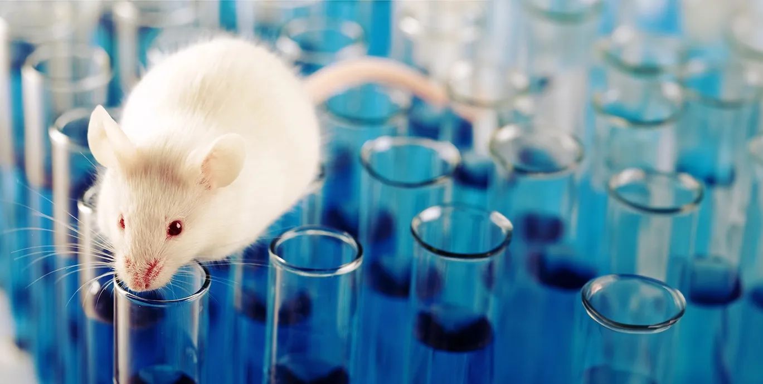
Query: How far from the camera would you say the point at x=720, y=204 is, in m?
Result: 0.323 meters
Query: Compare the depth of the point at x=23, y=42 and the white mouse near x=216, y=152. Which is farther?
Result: the point at x=23, y=42
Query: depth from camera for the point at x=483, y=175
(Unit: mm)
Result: 333 millimeters
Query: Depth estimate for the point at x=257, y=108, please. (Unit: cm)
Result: 26.7 centimeters
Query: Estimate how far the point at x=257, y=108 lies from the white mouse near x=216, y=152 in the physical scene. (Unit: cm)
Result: 2.3 centimeters
